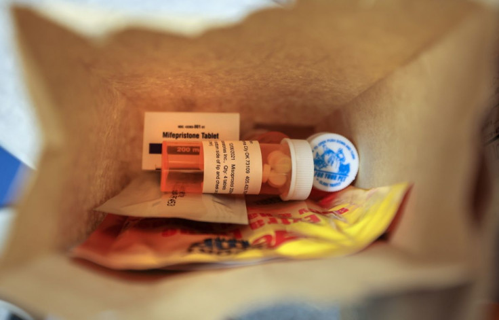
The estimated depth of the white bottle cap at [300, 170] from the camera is 200 mm.
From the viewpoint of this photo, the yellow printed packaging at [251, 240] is 172 mm away.
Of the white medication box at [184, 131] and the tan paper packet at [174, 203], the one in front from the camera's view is the tan paper packet.
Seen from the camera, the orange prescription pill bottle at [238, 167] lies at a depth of 197 mm.
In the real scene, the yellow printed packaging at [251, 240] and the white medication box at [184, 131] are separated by 80 mm, point to point.
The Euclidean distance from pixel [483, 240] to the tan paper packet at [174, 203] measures 126 mm.
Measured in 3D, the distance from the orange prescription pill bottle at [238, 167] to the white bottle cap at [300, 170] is 30 mm.
